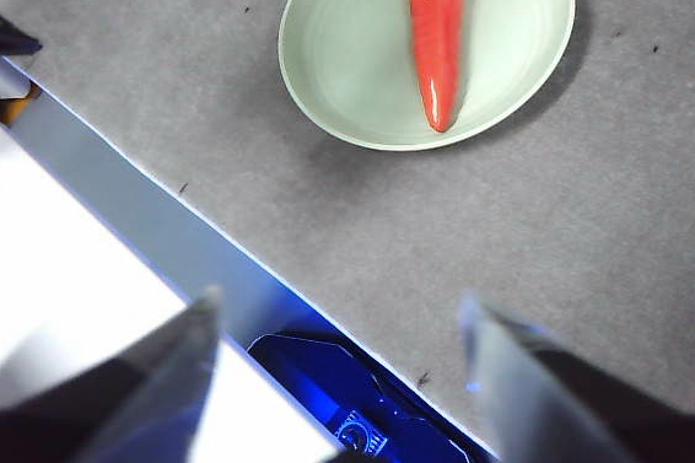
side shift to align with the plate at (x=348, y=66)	right: 3 mm
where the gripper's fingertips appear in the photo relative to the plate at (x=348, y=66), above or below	below
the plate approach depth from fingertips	294 mm
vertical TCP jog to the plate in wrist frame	up: 17 mm
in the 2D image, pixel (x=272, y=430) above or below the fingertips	below
